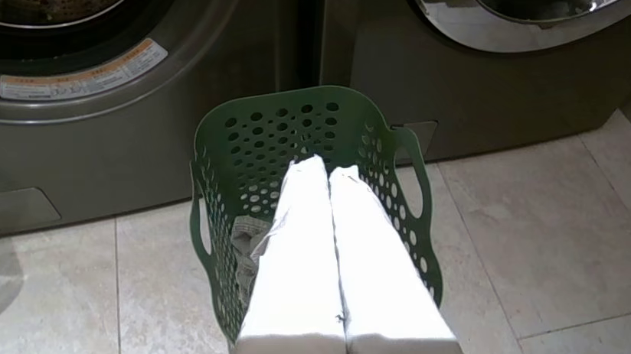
Question: How much more distant than the spot at pixel <443, 29> is the spot at pixel <93, 0>?
Answer: 17.8 cm, approximately.

Question: How much more distant than the spot at pixel <449, 88> is the spot at pixel <521, 181>?
Answer: 18.3 cm, approximately.

Question: Is the spot at pixel <40, 193> farther from the camera than the spot at pixel <186, 59>, or is it the other way around?
Answer: The spot at pixel <40, 193> is the farther one.

Question: What distance is there between the basket @ <281, 129> and the spot at pixel <186, 59>?
Answer: My estimate is 18.4 cm.

